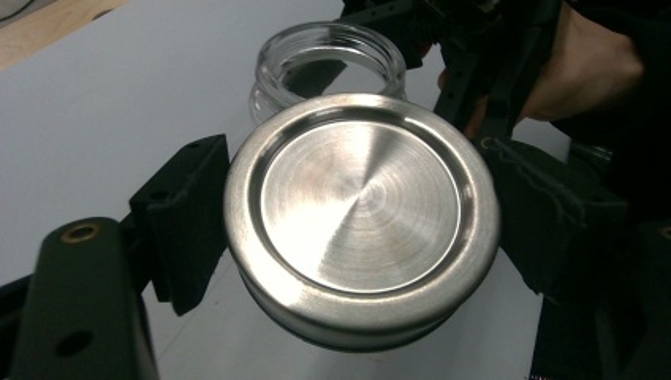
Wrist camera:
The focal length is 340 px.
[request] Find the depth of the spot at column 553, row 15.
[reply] 13.3 cm.
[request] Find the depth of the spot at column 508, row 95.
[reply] 13.0 cm.
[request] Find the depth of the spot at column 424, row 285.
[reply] 7.4 cm.
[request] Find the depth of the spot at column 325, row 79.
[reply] 17.2 cm.
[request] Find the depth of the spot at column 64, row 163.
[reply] 27.0 cm.
